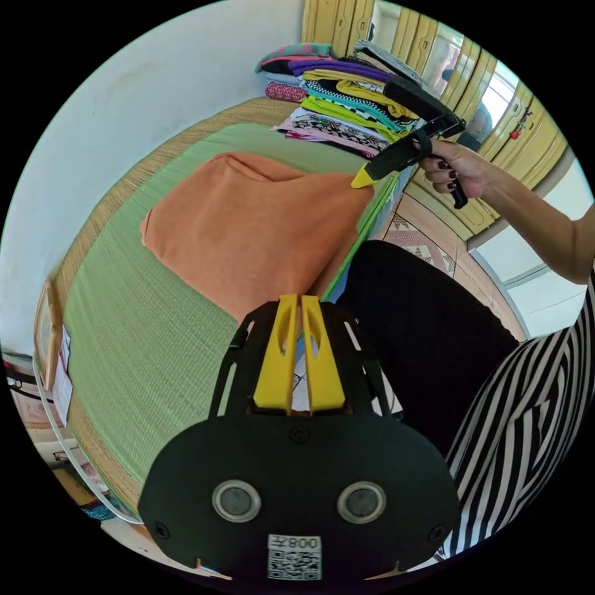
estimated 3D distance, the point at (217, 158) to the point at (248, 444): 58.0 centimeters
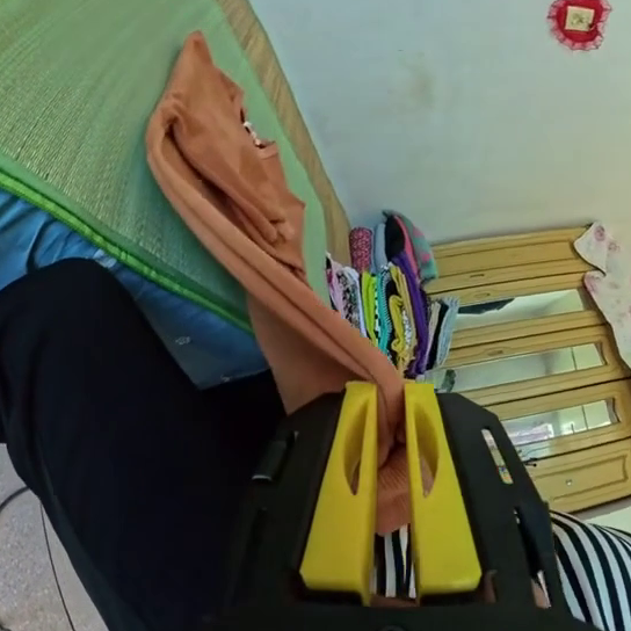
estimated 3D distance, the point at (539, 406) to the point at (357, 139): 202.2 centimeters
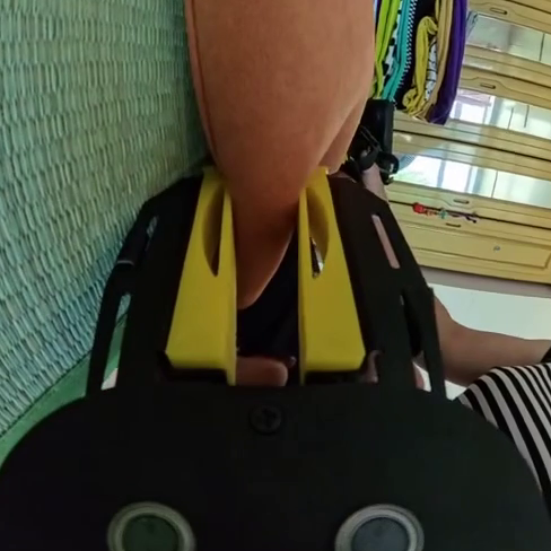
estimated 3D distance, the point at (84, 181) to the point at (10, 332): 6.7 centimeters
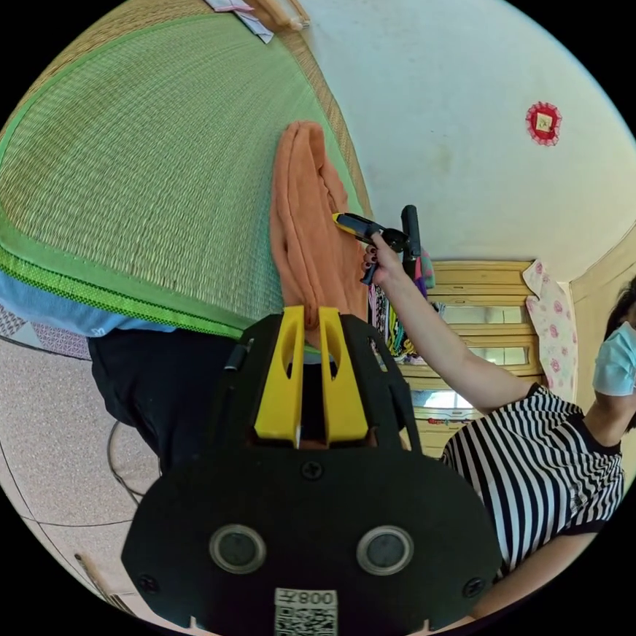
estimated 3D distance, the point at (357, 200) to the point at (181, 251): 107.8 centimeters
